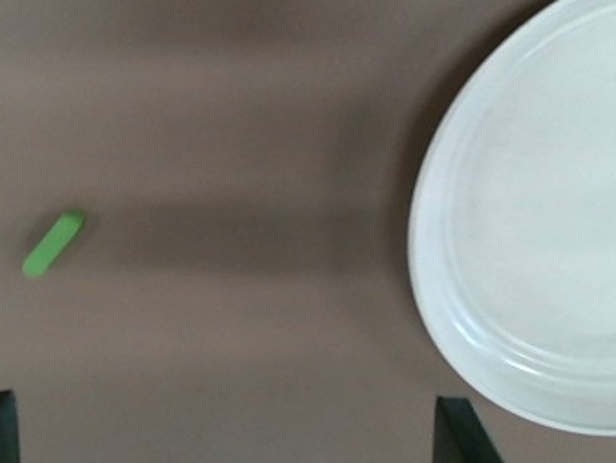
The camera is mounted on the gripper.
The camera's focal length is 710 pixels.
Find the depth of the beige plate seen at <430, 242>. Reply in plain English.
27.6 centimeters.
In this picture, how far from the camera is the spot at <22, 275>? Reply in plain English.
That's 29.4 centimeters.
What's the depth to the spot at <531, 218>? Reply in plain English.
Somewhere near 28.9 centimeters.
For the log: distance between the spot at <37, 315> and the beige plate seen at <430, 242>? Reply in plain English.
Roughly 16.8 centimeters in a straight line.
